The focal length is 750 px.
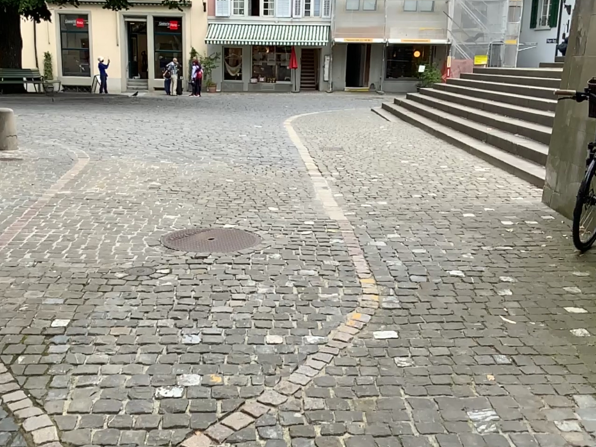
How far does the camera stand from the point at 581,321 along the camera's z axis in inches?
153

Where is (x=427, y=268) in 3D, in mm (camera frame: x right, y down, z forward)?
(825, 289, 4827)

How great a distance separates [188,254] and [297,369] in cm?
184

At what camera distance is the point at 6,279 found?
435cm

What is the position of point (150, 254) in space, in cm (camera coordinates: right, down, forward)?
(-98, 21, 491)

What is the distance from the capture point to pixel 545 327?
3.80 m

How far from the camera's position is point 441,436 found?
273cm

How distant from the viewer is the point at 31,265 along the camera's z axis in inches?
181

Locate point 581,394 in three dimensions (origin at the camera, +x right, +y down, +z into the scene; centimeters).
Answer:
(114, 69, 306)

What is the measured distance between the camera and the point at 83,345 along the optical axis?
3.48 m

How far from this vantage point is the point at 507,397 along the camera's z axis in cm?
303

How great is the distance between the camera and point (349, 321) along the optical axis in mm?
3907

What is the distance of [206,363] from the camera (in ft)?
11.0

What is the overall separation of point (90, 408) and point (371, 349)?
1342mm
